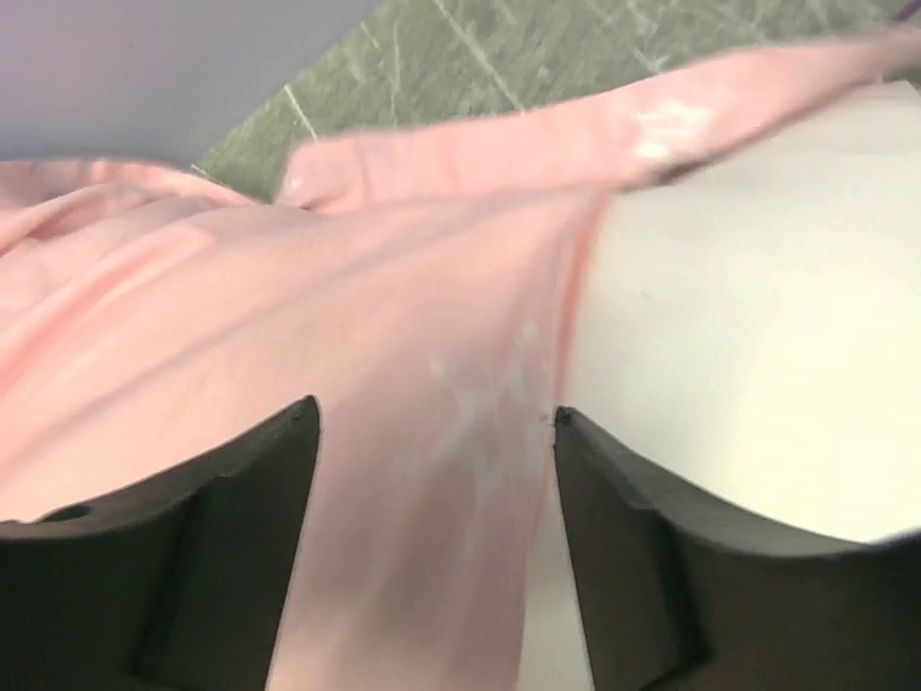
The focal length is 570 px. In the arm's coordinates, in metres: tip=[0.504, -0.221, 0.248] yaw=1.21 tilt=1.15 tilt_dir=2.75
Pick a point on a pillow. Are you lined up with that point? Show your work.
Pillow: at (749, 331)
Where the gripper would land if lowered straight down: (428, 446)
Error right in the image: about 0.124 m
Error up in the image: about 0.045 m
Image right, in the arm's axes = (cos(yaw), sin(yaw)) = (cos(1.21), sin(1.21)) = (0.353, 0.936)
Image up, in the arm's axes = (-sin(yaw), cos(yaw)) = (-0.936, 0.353)
Move = error right * image right + error up * image up = 0.124 * (0.353, 0.936) + 0.045 * (-0.936, 0.353) = (0.002, 0.132) m
New position = tip + move = (0.504, -0.221) + (0.002, 0.132) = (0.506, -0.089) m
Distance to move = sqrt(0.002^2 + 0.132^2) = 0.132 m
Lined up (within 0.02 m)? 0.132 >= 0.02, so no
